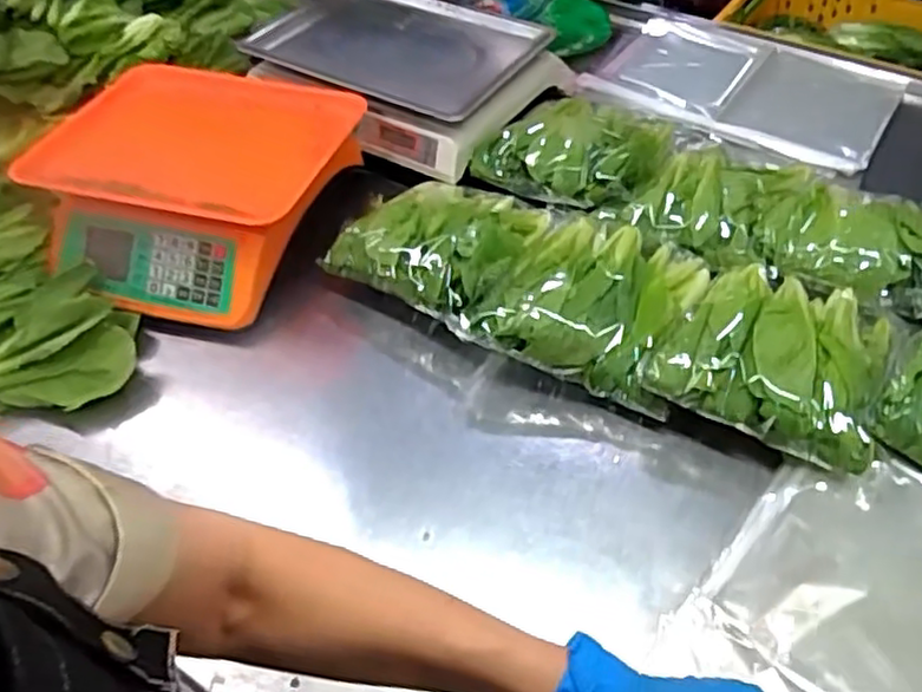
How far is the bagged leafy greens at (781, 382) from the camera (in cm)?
68.4
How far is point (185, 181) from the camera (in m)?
0.79
